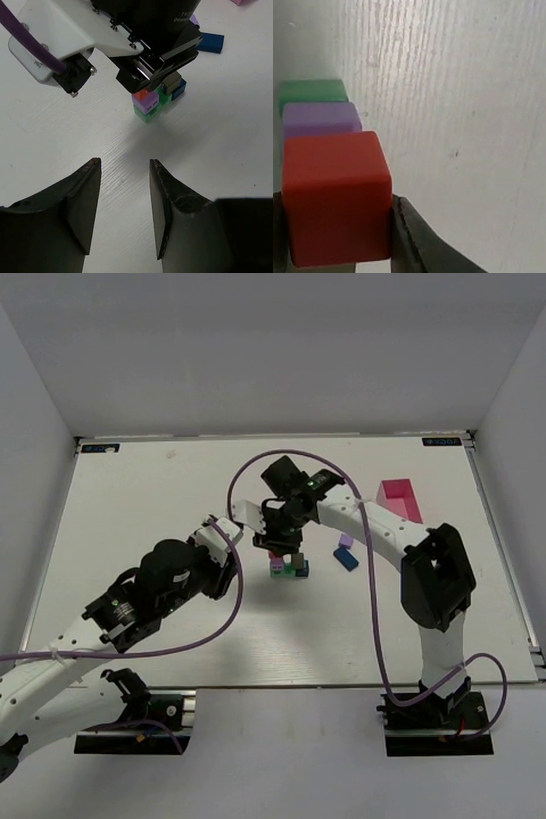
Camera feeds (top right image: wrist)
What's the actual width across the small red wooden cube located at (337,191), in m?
approximately 0.030 m

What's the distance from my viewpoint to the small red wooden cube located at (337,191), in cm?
approximately 12.8 cm

